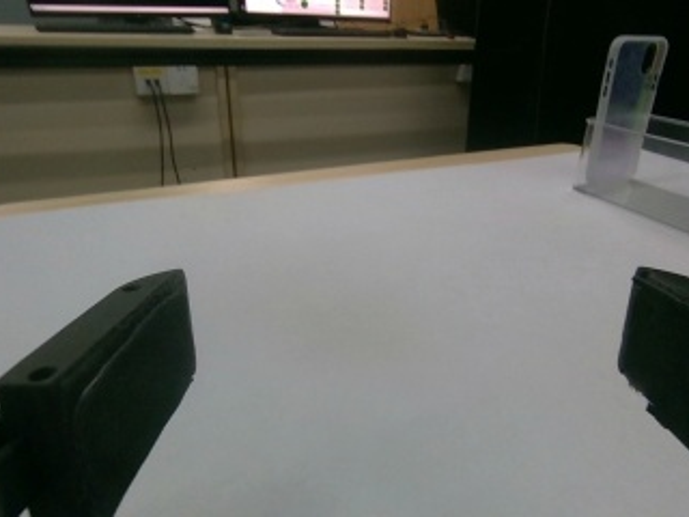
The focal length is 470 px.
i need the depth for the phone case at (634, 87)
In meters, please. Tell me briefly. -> The distance from the camera to the phone case at (634, 87) is 0.457 m.
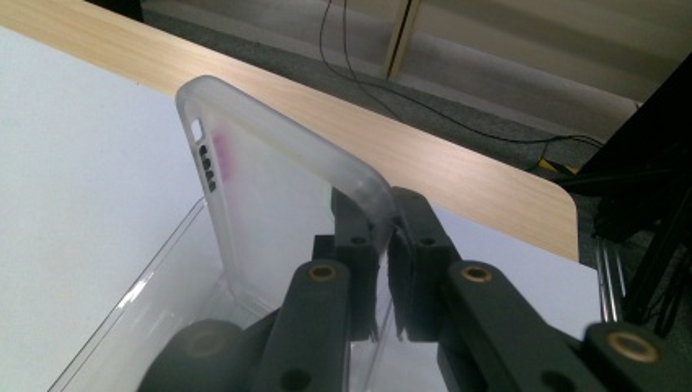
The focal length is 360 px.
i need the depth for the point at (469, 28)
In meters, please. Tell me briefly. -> The distance from the camera to the point at (469, 28) is 1.251 m.
